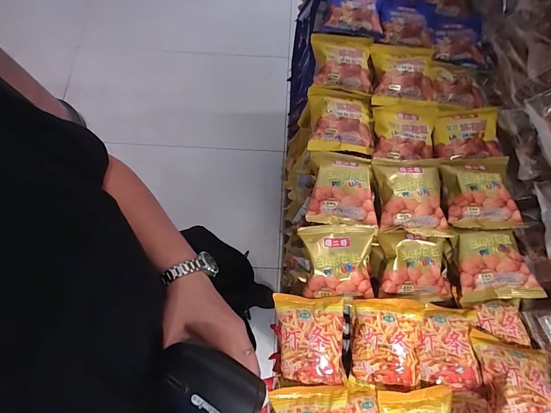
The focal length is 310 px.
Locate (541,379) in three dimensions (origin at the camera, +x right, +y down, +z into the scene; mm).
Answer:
(244, 159, 279)

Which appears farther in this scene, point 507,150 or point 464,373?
point 507,150

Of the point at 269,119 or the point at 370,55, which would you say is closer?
the point at 370,55

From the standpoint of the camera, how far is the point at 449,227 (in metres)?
0.355

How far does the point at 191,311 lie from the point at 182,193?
53.41 inches

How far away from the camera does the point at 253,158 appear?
5.007ft

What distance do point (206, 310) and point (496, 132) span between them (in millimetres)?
414

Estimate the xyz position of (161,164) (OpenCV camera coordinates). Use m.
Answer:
(-0.575, -0.210, 1.578)

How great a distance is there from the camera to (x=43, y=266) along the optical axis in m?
0.344

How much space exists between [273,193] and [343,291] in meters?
1.224

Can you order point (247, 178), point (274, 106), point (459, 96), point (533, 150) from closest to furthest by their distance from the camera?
point (533, 150)
point (459, 96)
point (247, 178)
point (274, 106)

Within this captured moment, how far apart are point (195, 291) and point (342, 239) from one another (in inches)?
6.86

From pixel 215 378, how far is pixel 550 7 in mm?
522

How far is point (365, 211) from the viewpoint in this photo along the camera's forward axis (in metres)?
0.352

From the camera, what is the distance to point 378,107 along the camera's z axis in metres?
0.396

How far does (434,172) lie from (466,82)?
5.61 inches

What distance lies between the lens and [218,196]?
1623mm

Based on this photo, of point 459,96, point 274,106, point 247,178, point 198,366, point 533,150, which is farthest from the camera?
point 274,106

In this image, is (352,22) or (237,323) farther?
(352,22)

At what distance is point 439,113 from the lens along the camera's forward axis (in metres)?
0.400

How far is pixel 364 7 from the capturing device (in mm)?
414

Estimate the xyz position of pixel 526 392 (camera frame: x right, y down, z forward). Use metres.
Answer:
(0.222, 0.165, 0.269)

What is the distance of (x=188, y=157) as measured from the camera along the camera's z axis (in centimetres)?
156.8
